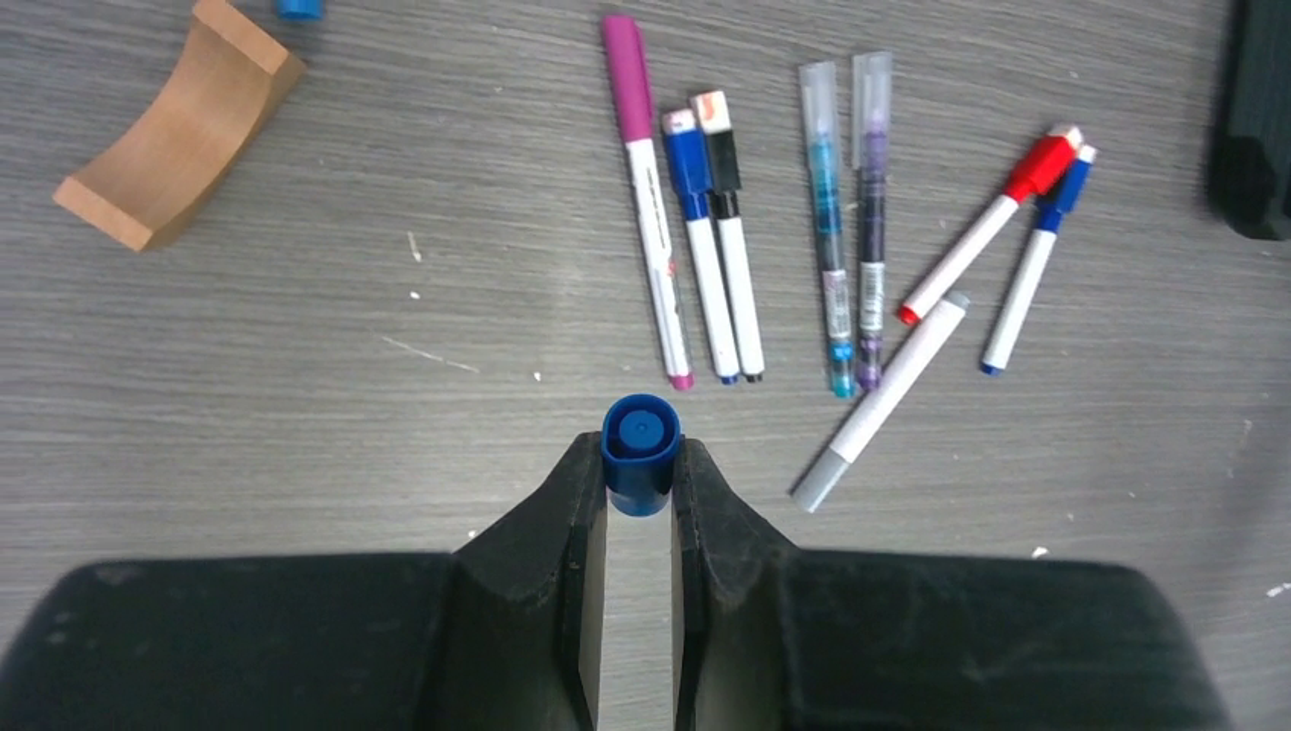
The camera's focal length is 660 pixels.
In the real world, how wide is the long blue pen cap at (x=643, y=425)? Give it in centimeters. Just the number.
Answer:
1.4
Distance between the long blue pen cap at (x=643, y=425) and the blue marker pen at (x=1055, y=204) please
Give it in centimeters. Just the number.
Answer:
26.3
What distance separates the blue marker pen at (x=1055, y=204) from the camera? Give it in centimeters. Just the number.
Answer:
29.5
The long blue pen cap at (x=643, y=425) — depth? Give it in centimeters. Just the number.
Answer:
13.0
